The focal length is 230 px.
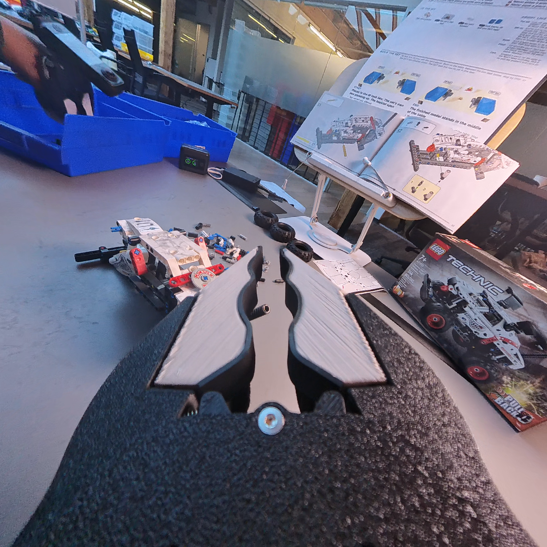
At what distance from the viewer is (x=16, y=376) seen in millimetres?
171

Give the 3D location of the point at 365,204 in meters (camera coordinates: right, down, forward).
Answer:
(1.632, -1.236, 4.090)

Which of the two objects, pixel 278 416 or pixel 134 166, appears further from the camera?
pixel 134 166

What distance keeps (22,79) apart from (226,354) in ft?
2.056

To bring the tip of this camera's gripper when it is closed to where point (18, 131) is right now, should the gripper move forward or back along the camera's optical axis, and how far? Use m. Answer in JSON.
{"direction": "forward", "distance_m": 0.211}

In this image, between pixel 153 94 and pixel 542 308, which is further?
pixel 153 94

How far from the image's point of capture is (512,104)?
1.121ft

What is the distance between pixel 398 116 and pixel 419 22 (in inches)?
8.47

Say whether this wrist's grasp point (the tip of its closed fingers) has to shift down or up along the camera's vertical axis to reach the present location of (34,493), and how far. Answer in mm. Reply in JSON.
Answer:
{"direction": "down", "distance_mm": 141}

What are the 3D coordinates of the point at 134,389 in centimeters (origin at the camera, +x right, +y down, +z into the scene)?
(-3.7, 3.1, 6.2)

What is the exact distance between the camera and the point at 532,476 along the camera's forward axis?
0.822 ft

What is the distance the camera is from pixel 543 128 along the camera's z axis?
250.2 centimetres

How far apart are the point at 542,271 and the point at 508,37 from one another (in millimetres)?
1628

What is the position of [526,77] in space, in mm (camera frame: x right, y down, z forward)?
(377, -293, 342)

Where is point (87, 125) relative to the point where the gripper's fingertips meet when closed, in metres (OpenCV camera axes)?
(-0.313, -0.235, 0.234)

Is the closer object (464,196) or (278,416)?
(278,416)

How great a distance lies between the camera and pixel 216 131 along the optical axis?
0.729 meters

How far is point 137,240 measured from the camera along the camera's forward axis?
215mm

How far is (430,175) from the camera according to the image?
0.372 meters

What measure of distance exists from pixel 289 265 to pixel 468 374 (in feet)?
1.288

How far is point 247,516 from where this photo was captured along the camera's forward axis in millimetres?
39

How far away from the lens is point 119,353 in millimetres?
208

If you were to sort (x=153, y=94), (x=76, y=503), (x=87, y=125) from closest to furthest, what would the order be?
(x=76, y=503), (x=87, y=125), (x=153, y=94)

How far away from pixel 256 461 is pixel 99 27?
5.101 metres

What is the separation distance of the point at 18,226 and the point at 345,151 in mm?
524

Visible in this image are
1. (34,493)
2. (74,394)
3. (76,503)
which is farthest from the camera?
(74,394)

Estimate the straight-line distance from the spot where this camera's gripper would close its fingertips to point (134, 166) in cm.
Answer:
56.1
